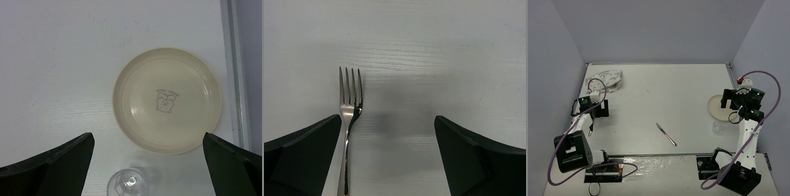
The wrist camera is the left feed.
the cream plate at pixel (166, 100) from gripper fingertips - 8in
